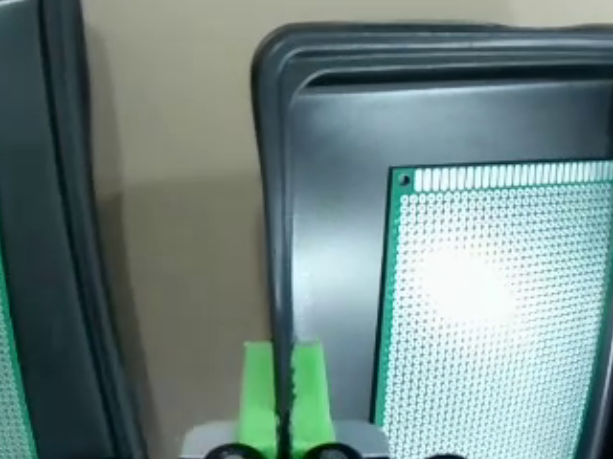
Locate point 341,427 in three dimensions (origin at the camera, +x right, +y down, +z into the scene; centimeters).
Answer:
(0.7, 3.6, 12.3)

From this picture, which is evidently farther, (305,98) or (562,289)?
(562,289)

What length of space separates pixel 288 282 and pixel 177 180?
7.7 centimetres

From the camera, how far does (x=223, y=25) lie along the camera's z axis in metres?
0.184

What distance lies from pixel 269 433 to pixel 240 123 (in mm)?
100

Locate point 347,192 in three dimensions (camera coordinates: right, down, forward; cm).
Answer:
(0.9, -0.8, 15.3)

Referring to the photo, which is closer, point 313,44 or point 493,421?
point 313,44

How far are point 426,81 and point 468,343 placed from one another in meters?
0.068

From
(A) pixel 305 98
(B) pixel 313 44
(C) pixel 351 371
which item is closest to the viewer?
(B) pixel 313 44

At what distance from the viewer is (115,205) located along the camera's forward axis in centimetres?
19.0

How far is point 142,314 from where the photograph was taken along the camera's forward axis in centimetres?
20.2

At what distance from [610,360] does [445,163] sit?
0.084 m

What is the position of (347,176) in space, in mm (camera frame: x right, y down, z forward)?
(9, -12, 152)

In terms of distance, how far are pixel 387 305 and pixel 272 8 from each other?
8.8 centimetres

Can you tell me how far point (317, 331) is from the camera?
163 mm

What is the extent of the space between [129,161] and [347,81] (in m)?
0.074

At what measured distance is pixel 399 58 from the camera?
122mm

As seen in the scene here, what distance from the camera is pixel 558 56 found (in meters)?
0.132

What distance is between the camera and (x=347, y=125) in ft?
0.487

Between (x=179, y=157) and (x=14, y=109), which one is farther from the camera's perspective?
(x=179, y=157)

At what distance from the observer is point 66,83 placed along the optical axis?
14.5 centimetres

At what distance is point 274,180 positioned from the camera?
121 millimetres

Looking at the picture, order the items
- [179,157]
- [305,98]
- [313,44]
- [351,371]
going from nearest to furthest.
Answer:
[313,44] → [305,98] → [351,371] → [179,157]
